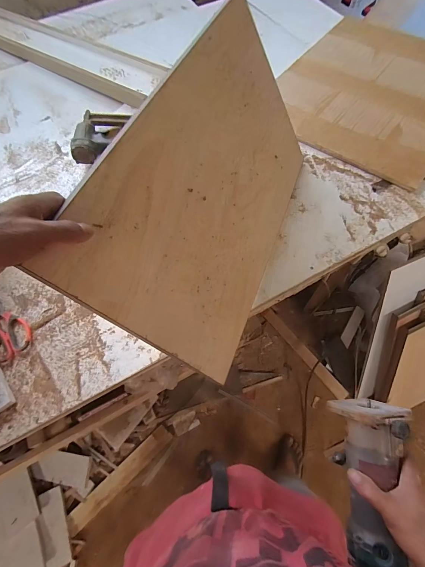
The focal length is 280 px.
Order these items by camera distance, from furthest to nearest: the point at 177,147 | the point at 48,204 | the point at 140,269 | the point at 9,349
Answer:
the point at 9,349 → the point at 177,147 → the point at 140,269 → the point at 48,204

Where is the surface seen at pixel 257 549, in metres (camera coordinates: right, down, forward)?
(0.045, 0.266, 0.277)

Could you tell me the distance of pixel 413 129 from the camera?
74.0 cm

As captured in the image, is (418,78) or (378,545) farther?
(418,78)

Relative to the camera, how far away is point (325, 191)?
0.686m

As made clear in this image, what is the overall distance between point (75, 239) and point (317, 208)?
0.566m

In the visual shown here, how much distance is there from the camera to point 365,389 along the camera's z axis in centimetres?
109.4

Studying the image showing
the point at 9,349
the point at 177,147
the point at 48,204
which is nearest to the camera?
the point at 48,204

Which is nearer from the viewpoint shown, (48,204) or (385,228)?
(48,204)

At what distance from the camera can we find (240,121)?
1.639ft

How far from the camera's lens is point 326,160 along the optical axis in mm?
729

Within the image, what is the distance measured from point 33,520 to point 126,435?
39.4 centimetres

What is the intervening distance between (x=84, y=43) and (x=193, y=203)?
100.9cm

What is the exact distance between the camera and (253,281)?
555mm

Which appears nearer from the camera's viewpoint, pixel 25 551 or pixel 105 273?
pixel 105 273

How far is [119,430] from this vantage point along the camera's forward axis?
44.71 inches

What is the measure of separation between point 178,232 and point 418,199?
0.616m

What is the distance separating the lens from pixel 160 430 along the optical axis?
3.815ft

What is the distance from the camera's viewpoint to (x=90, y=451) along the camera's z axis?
3.680ft

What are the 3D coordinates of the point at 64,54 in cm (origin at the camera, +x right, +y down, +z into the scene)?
(-52.0, -80.2, 99.1)

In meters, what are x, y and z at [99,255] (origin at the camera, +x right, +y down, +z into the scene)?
(-0.123, -0.030, 0.304)

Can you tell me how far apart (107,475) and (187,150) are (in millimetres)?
1222

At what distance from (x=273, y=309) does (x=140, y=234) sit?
3.680 ft
